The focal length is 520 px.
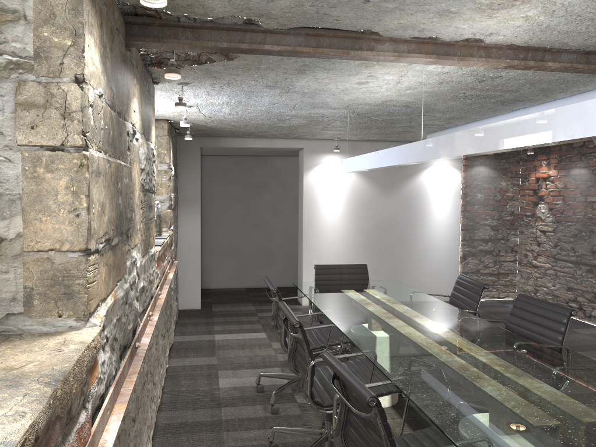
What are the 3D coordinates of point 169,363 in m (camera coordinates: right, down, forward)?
(-1.09, 1.19, 4.38)

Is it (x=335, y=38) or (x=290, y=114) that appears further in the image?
(x=290, y=114)

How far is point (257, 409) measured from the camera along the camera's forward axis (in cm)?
346

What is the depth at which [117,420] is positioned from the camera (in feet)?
4.90

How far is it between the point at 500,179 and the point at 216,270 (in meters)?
4.20

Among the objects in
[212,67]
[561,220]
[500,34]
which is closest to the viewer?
[500,34]

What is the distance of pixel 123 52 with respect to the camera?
2035 mm

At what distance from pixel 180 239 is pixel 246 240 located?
1.66m

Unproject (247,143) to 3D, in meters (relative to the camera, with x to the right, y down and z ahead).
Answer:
(-0.63, -1.00, 6.45)

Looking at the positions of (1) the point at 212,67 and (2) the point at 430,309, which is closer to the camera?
(1) the point at 212,67

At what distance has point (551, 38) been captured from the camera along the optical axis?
90.6 inches

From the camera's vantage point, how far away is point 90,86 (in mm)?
1438

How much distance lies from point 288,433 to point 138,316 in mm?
1141

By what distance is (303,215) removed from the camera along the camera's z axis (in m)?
6.63

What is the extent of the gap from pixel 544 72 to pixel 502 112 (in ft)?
4.76

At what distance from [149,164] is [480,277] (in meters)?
4.94

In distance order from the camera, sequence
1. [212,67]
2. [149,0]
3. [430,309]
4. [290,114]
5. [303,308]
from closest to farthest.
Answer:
[149,0], [212,67], [430,309], [290,114], [303,308]

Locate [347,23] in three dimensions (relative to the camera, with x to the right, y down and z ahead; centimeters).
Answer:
(20, -82, 212)

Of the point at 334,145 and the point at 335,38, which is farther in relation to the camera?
the point at 334,145

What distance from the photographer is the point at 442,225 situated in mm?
6983

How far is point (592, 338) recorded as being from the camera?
465 centimetres

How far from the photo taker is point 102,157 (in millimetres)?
1563

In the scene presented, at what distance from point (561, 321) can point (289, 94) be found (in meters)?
2.25
